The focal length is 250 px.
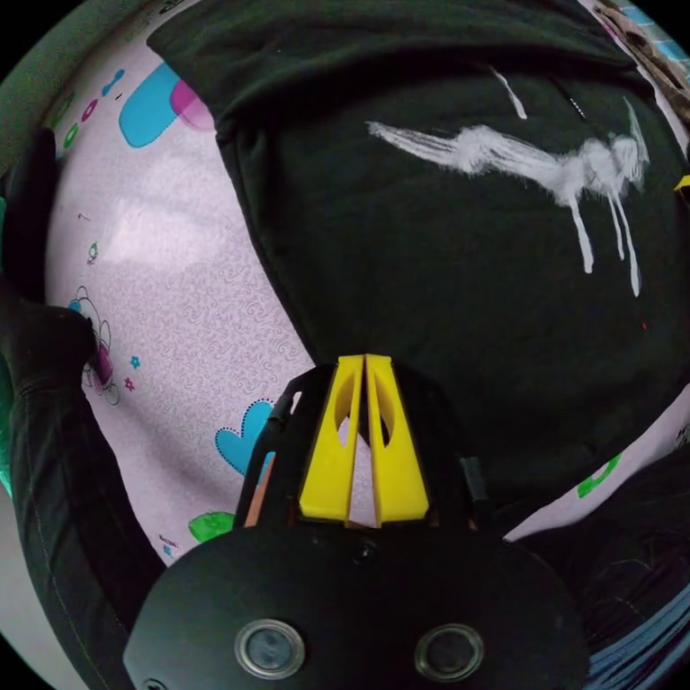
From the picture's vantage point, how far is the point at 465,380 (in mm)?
182

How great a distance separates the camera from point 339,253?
0.17m

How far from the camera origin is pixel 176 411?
227 mm

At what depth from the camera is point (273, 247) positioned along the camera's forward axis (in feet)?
0.56

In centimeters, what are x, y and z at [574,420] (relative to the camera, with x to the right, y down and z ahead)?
(22.5, 7.1, 17.8)

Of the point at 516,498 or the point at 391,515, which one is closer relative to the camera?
the point at 391,515

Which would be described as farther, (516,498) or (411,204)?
(516,498)

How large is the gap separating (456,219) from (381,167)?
6.3 centimetres

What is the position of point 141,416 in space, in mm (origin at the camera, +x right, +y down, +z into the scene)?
(-241, 80, 236)

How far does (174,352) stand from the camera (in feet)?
0.69

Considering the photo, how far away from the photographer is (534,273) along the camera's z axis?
0.16 m

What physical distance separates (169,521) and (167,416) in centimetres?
23.0

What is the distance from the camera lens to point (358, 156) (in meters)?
0.15

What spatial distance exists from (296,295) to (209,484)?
24.5 centimetres

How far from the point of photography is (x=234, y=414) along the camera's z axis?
219 mm

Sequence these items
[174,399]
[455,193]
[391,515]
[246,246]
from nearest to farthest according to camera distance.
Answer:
[391,515]
[455,193]
[246,246]
[174,399]

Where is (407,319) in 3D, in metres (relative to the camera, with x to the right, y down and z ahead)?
(0.044, -0.018, 0.176)

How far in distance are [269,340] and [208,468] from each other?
174 mm

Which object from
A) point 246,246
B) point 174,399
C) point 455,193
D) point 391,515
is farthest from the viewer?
point 174,399

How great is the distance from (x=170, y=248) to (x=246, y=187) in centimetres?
9.7

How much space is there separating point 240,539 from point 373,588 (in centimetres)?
3.2

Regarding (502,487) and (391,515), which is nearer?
(391,515)

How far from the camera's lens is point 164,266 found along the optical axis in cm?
19.3
